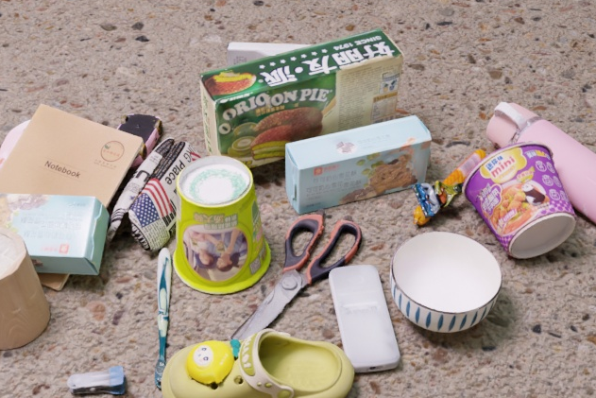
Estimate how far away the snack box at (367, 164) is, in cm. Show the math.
Edges: (285, 181), (430, 148)
Actual size parallel to the image plane: about 18.0 cm
Size in the image = sqrt((430 - 285)^2 + (181 - 148)^2) = 149 px
Focal length: about 870 px
Distance = focal length * actual size / size in the image = 870 * 18.0 / 149 = 105.1 cm
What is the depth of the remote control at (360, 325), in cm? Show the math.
Edges: (350, 265), (376, 371)
Actual size parallel to the image plane: about 11.7 cm
Size in the image = sqrt((376 - 350)^2 + (371 - 265)^2) = 109 px
Distance = focal length * actual size / size in the image = 870 * 11.7 / 109 = 93.4 cm
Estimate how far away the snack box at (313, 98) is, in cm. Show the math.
Edges: (201, 111), (398, 89)
Actual size parallel to the image plane: about 23.8 cm
Size in the image = sqrt((398 - 201)^2 + (111 - 89)^2) = 198 px
Distance = focal length * actual size / size in the image = 870 * 23.8 / 198 = 104.6 cm
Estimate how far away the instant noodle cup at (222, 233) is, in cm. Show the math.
Edges: (222, 155), (222, 294)
Actual size parallel to the image plane: about 15.2 cm
Size in the image = 294 - 155 = 139 px
Distance = focal length * actual size / size in the image = 870 * 15.2 / 139 = 95.1 cm
